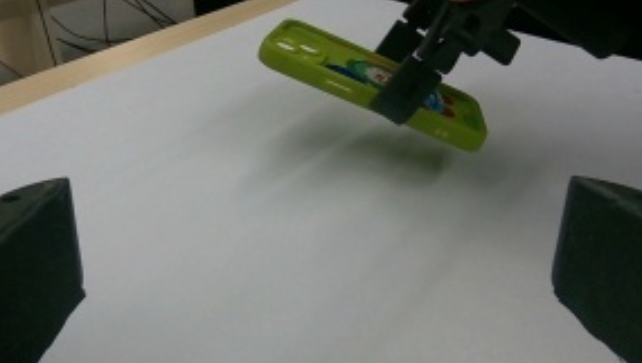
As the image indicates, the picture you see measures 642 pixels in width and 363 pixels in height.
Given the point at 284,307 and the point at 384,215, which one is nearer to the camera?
the point at 284,307

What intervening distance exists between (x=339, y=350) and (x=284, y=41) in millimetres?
193

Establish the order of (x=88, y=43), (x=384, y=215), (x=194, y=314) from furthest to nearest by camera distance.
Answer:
(x=88, y=43) → (x=384, y=215) → (x=194, y=314)

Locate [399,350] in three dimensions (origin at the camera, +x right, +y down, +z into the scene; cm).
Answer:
(3.6, 7.8, 23.3)

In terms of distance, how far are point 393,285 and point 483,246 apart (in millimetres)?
64

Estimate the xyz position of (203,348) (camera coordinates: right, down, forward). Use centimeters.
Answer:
(-5.5, 7.7, 22.5)

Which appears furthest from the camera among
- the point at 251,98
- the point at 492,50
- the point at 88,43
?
the point at 88,43

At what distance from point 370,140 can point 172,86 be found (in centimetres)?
18.6

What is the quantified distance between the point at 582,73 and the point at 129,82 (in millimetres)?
426

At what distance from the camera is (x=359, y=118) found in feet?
1.31

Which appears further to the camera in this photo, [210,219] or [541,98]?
[541,98]

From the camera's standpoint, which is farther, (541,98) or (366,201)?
(541,98)

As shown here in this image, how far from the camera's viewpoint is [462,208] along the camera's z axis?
1.041 feet

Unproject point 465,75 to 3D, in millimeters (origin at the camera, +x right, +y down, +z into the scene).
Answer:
(135, -101, 470)

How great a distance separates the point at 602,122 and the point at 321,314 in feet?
0.99

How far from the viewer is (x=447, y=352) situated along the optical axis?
9.25 inches

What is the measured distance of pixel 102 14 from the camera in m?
1.94

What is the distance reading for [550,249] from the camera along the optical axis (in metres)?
0.29

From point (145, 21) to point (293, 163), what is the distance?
81.09 inches

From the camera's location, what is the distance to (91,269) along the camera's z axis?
0.840 feet

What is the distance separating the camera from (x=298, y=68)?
298mm

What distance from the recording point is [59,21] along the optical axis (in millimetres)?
2001

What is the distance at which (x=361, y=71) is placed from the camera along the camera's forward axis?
1.066 feet
